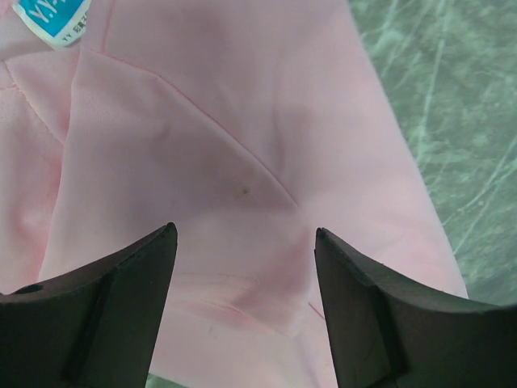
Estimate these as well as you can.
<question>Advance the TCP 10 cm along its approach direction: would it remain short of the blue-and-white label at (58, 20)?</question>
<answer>No.</answer>
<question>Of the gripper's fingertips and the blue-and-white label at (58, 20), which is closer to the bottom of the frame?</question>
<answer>The gripper's fingertips.</answer>
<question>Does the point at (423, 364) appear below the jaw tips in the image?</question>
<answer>Yes.</answer>
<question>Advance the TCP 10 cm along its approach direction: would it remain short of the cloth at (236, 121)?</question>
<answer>No.</answer>
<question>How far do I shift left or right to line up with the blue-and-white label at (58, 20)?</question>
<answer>Left 69 mm.</answer>
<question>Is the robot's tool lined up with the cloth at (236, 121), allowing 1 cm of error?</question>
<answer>No.</answer>
